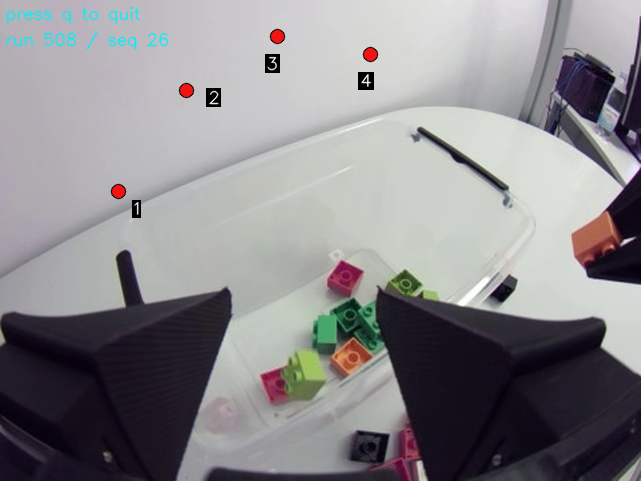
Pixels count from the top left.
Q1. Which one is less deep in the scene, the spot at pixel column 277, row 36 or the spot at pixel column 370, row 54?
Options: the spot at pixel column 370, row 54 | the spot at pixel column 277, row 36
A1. the spot at pixel column 277, row 36

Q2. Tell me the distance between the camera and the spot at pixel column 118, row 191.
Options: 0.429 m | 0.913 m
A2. 0.429 m

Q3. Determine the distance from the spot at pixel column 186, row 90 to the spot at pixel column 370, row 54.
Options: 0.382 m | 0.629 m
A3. 0.382 m

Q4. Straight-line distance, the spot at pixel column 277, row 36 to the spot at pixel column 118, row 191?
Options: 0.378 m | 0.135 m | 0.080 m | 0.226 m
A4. 0.378 m

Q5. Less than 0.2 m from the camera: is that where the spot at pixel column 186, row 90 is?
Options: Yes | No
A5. No

